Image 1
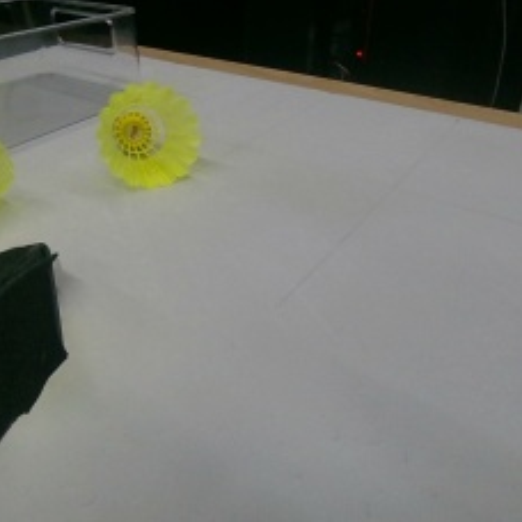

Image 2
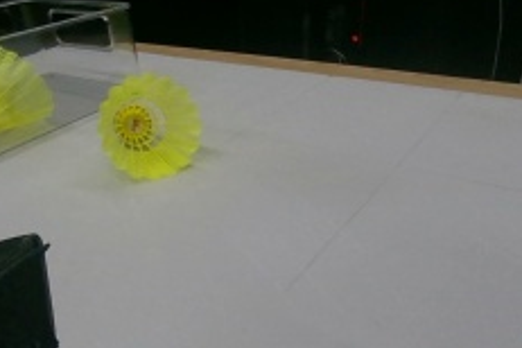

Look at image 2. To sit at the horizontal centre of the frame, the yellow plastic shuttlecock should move right.
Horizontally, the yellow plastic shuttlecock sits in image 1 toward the left.
